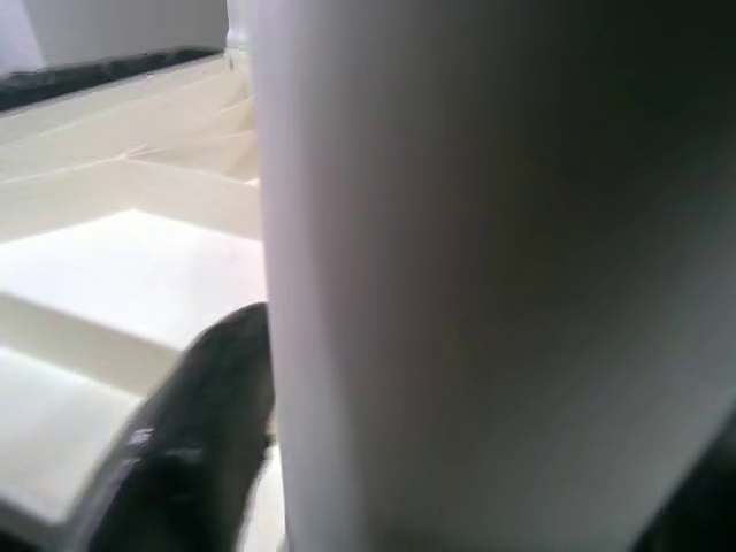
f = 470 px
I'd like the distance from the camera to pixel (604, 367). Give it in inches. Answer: 2.2
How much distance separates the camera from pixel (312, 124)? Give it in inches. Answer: 1.6
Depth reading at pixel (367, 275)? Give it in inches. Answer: 1.9
